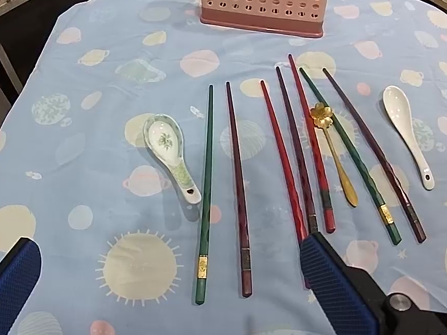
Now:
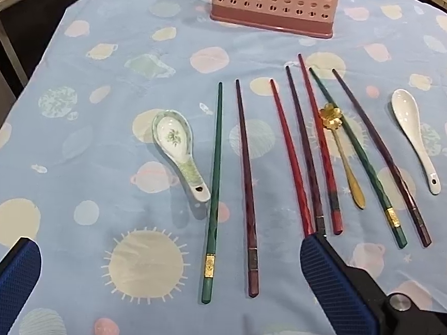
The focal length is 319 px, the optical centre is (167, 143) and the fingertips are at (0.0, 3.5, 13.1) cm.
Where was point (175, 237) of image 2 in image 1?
[168, 239]
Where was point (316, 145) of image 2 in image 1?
[307, 144]
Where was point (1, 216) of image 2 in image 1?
out of view
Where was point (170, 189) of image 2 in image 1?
[162, 192]
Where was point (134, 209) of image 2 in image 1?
[127, 212]
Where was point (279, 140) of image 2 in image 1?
[270, 140]
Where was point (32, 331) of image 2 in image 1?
out of view
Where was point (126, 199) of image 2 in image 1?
[119, 203]
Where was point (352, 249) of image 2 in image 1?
[345, 247]
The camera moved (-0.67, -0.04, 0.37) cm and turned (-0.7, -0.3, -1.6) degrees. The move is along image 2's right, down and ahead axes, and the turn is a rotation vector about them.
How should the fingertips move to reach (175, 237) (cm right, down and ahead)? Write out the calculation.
Same point in image 1: (168, 239)
Lens distortion: small
With the camera's turn undone = (168, 239) rotated by (0.7, 0.3, 1.6) degrees = (167, 235)
Shift in x = 167 - 175 = -8 px, too small to triangulate
Depth by eye ≈ 26.0 cm
Right of the camera = (x - centre x) · depth / focal length = (175 - 167) · 26.0 / 319 = 0.7 cm
Down from the camera = (y - centre y) · depth / focal length = (237 - 143) · 26.0 / 319 = 7.7 cm
From the fingertips = (right, down, depth) - fingertips = (0.7, 7.7, 26.0) - (0.0, 3.5, 13.1) = (0.7, 4.2, 12.9) cm
Would closing now pinch that exact spot? no
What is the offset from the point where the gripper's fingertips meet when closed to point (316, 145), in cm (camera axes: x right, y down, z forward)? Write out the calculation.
Same point in image 1: (307, 144)
Lens distortion: too large to triangulate
Depth by eye ≈ 30.0 cm
Right of the camera ≈ 15.2 cm
Down from the camera ≈ 0.1 cm
From the fingertips = (right, down, depth) - fingertips = (15.2, 0.1, 30.0) - (0.0, 3.5, 13.1) = (15.2, -3.4, 16.9) cm
Would closing now pinch that exact spot? no
